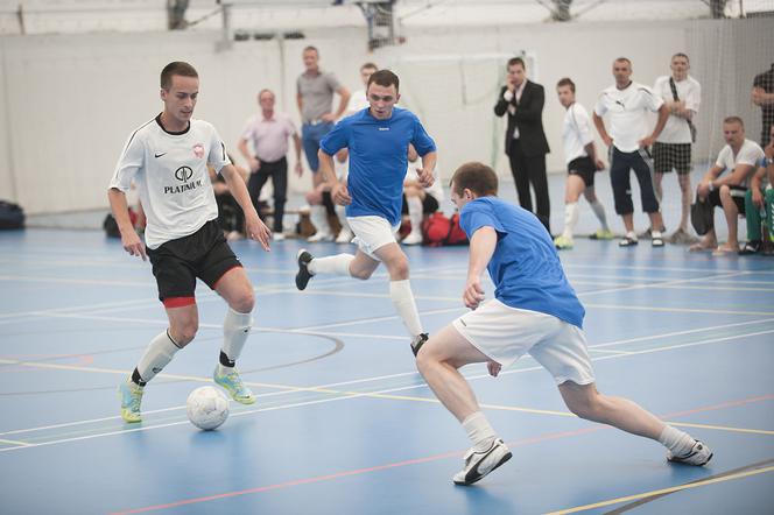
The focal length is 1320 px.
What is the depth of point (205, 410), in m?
7.465
